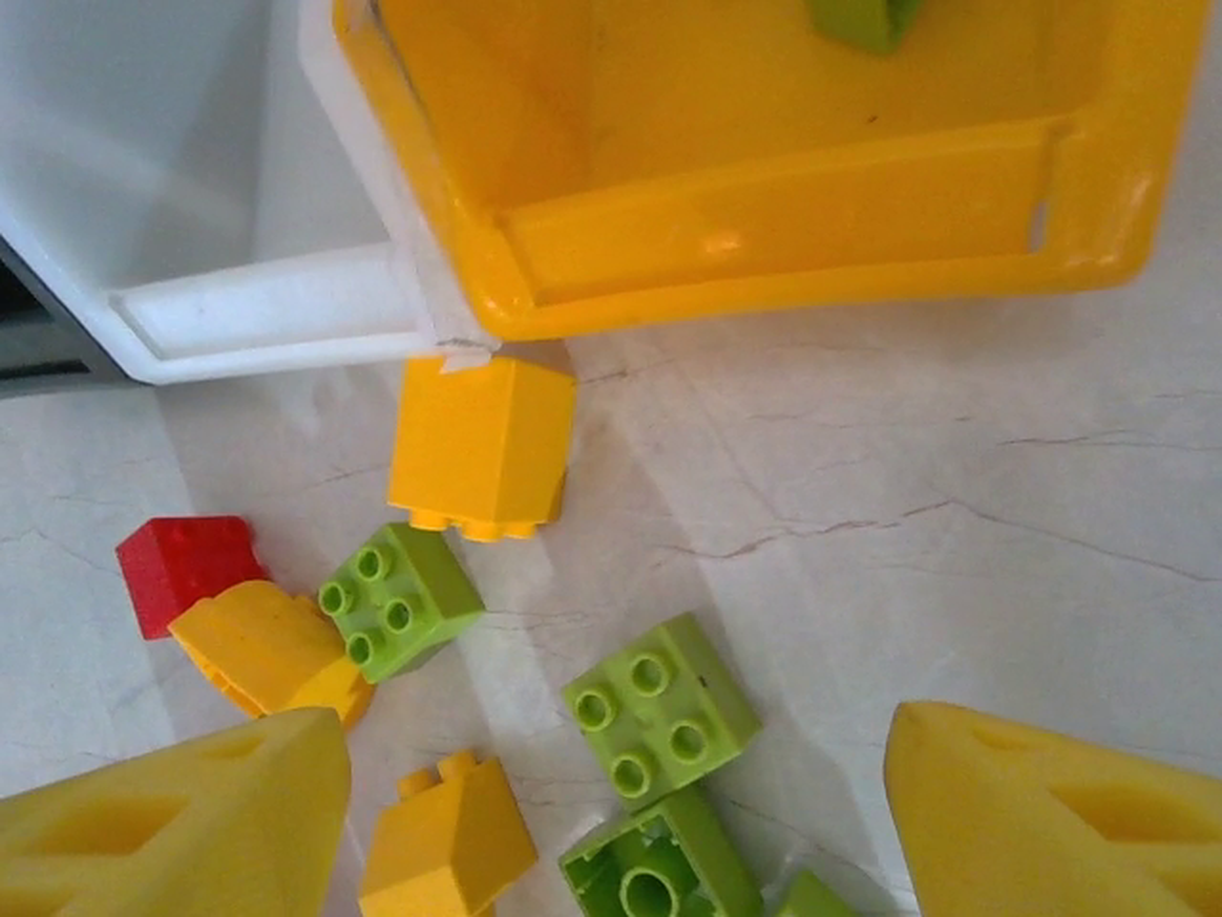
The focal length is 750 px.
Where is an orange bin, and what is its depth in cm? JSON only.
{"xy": [764, 251], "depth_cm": 13.8}
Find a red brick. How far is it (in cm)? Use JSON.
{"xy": [182, 570], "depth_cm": 21.9}
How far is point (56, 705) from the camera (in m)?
0.29
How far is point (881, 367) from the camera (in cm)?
16.6
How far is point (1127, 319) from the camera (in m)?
0.15
